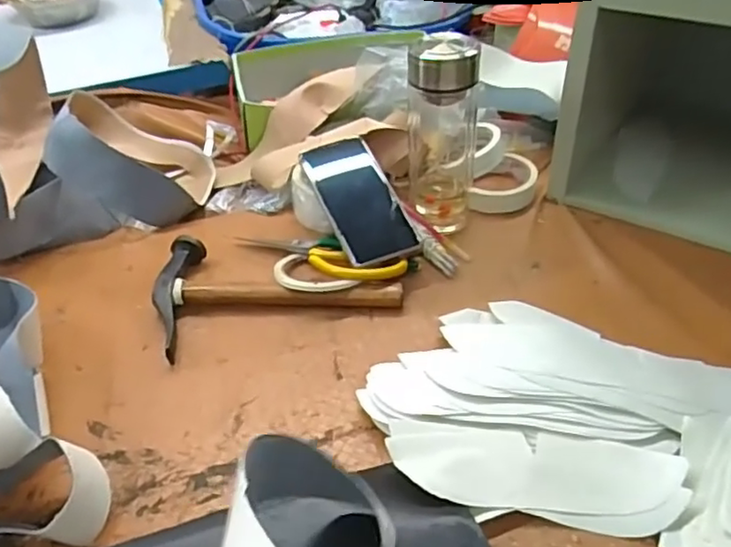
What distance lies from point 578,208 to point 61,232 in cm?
57.2

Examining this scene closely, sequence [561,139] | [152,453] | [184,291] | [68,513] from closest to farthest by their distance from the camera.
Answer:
[68,513], [152,453], [184,291], [561,139]

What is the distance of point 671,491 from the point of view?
0.43 metres

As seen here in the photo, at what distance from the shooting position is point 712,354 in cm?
54.7

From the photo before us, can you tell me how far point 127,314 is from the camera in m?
0.62

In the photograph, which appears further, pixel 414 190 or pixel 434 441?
pixel 414 190

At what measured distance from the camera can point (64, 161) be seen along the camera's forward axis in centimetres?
67.6

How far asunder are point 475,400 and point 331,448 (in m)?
0.12

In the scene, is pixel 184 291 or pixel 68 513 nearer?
pixel 68 513

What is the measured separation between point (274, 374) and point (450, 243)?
9.18 inches

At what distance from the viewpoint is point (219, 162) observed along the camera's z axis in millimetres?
848

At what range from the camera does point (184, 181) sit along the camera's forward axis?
0.82 metres

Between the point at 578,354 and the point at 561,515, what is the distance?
0.13 meters

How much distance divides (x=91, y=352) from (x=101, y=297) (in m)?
0.07

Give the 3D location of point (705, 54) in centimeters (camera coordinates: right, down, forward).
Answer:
(43.3, -27.9, 81.0)

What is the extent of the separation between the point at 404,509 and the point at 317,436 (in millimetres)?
99

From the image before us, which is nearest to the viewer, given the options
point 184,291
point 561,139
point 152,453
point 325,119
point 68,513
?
point 68,513

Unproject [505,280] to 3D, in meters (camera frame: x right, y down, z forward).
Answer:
(0.139, 0.007, 0.632)

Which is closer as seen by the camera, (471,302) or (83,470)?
(83,470)

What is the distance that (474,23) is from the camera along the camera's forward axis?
1056mm

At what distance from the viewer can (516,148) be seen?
31.43 inches

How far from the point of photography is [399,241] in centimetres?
62.6

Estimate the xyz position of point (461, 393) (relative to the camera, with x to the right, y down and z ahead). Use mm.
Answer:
(75, 94, 495)
